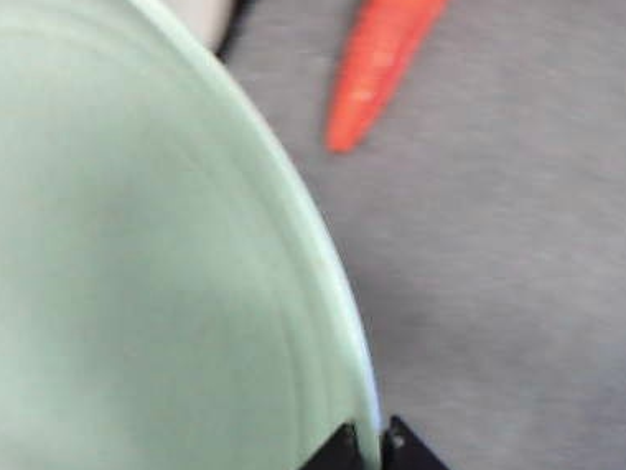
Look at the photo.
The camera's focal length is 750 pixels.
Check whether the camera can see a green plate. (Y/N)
Y.
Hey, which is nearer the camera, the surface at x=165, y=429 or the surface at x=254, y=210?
The surface at x=254, y=210.
